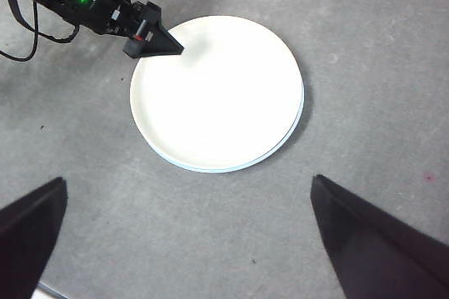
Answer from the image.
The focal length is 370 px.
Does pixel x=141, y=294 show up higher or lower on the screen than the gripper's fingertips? Pixel x=141, y=294 is lower in the image.
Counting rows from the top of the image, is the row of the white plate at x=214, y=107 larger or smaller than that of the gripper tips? The row number is smaller for the white plate at x=214, y=107.
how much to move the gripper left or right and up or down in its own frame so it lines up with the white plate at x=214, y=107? The gripper should go 31 millimetres to the right and 104 millimetres down.
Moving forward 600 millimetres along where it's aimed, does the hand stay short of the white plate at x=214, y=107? no
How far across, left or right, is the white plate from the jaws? 31 millimetres to the right, roughly.
